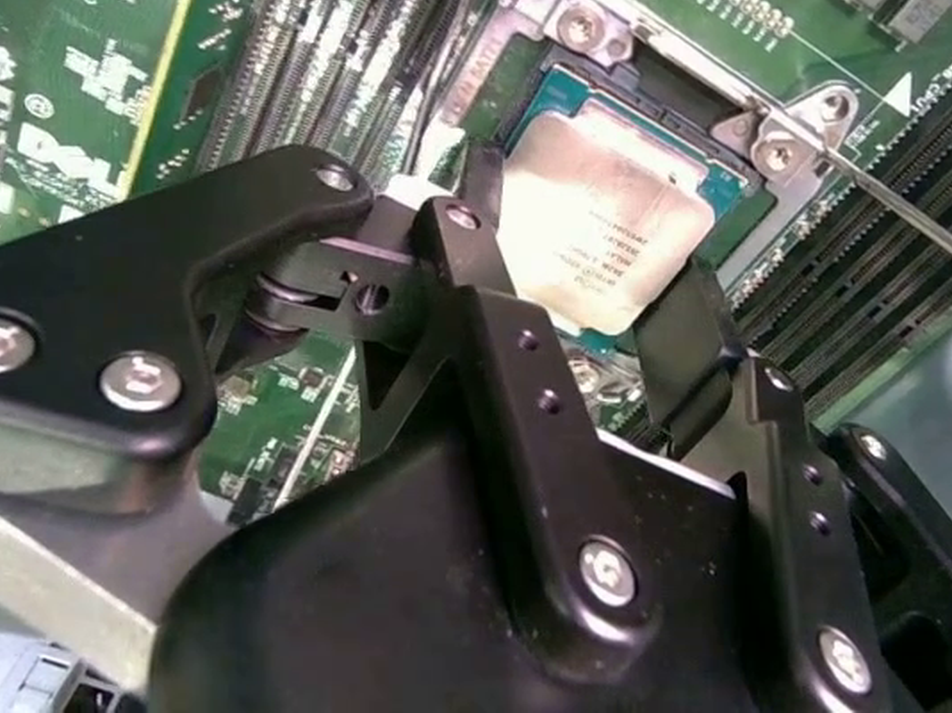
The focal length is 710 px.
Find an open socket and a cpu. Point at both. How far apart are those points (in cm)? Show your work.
Open socket: at (574, 29), depth ~ 12.9 cm
Cpu: at (608, 223), depth ~ 14.8 cm
Difference in the image plane ~ 3.5 cm
Depth difference = 14.8 - 12.9 = 1.9 cm
Distance = sqrt(difference in the image plane**2 + depth difference**2) = sqrt(3.5**2 + 1.9**2) = 4.0 cm
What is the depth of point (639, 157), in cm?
14.1
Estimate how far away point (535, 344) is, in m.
0.088
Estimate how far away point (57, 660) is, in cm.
22.0
